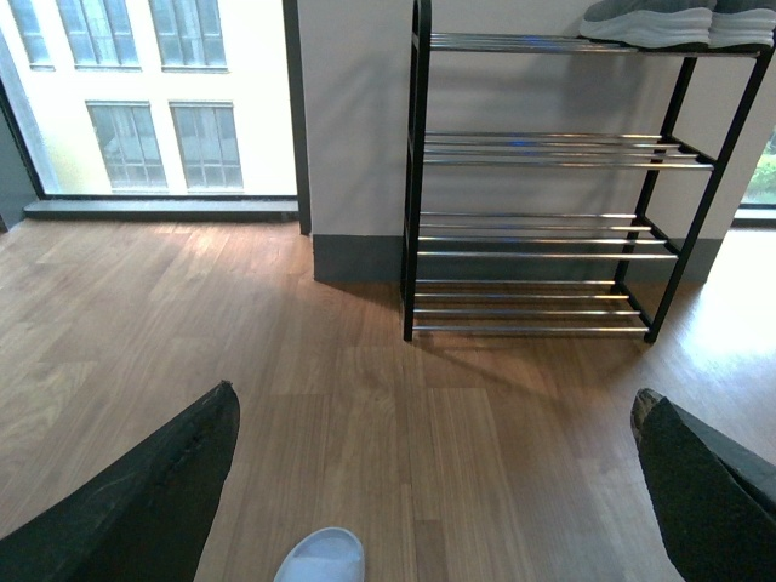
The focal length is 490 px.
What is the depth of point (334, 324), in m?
0.983
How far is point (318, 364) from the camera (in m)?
0.874
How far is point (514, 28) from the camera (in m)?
0.801
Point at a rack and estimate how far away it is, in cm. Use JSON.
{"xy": [511, 306], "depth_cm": 104.8}
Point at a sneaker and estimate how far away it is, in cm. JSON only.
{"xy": [639, 23], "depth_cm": 62.1}
